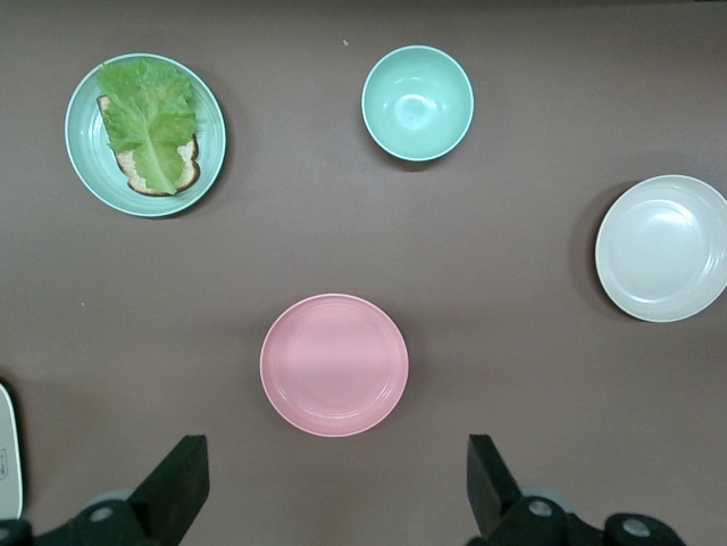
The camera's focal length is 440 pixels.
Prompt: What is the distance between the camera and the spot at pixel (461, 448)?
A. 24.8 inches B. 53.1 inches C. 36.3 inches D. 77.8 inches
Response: A

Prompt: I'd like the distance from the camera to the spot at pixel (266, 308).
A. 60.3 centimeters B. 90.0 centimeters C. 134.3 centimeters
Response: A

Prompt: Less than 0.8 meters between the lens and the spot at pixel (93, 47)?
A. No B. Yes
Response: B

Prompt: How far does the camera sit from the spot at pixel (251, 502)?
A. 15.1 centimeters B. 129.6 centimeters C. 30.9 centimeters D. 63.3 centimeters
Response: D

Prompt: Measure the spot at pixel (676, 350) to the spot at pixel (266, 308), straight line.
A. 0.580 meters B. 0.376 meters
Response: A

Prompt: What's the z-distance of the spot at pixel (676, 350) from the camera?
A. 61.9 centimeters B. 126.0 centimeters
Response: A

